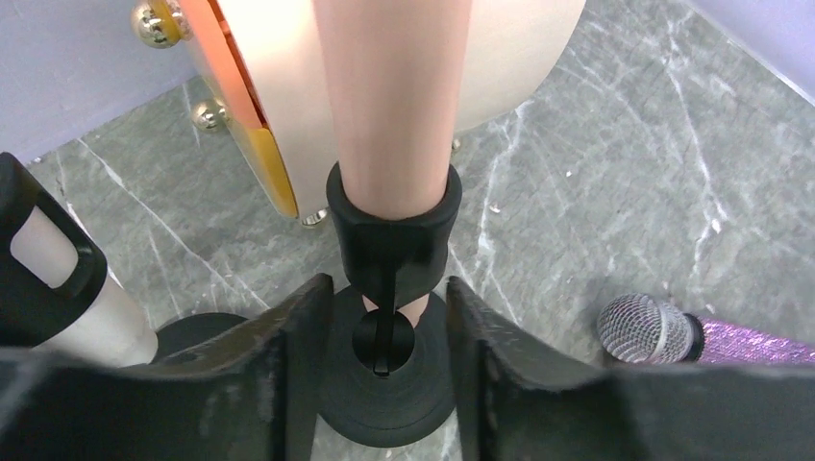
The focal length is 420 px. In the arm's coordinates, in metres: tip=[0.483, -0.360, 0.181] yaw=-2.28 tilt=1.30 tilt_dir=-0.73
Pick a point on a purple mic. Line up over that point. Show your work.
Purple mic: at (649, 333)
Where the gripper would land: (389, 281)
Gap right in the picture ≈ 0.173 m
Gap up in the picture ≈ 0.006 m (as if seen from straight overhead; perspective puts the point's pixel below the landing spot)
Picture right, in the arm's axes = (cos(yaw), sin(yaw)) = (cos(-2.28), sin(-2.28)) = (-0.651, -0.759)
Picture up, in the arm's axes = (-sin(yaw), cos(yaw)) = (0.759, -0.651)
Move = gap right × picture right + gap up × picture up = 0.173 × (-0.651, -0.759) + 0.006 × (0.759, -0.651) = (-0.108, -0.135) m
Goal = tip + move = (0.483, -0.360) + (-0.108, -0.135) = (0.375, -0.495) m
Length of the move = √((-0.108)² + (-0.135)²) = 0.173 m
Lined up already (within 0.02 m)? 0.173 ≥ 0.02, so no
